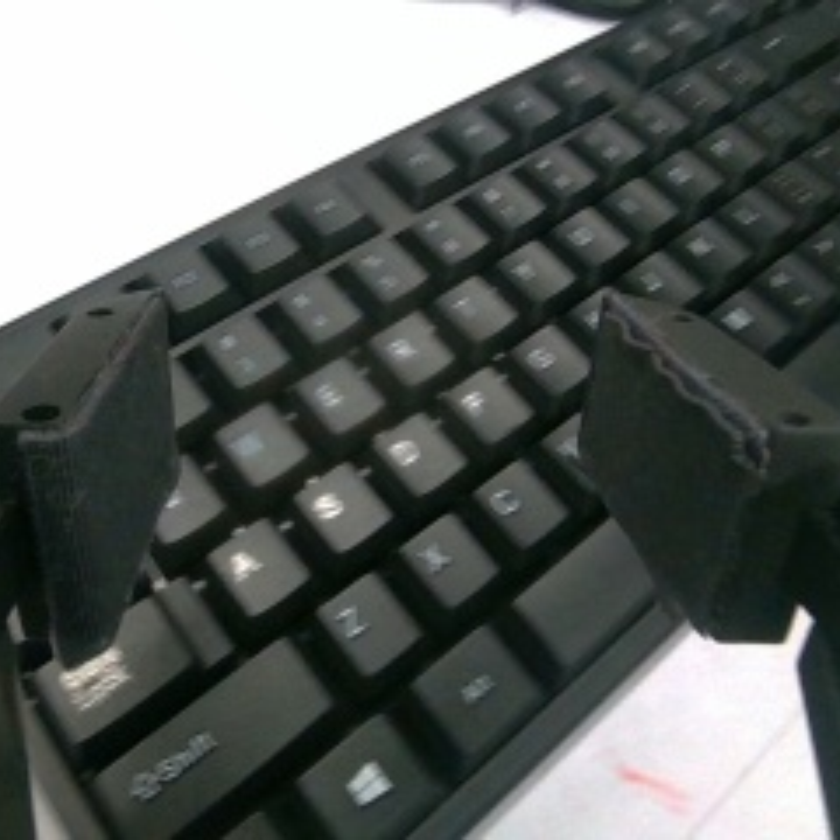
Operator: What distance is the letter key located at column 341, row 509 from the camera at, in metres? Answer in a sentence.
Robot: From the lens, the letter key located at column 341, row 509 is about 0.139 m away.
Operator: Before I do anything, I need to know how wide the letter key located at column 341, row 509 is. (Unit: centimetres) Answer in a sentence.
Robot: To grasp the letter key located at column 341, row 509, the gripper must open about 1.2 cm.
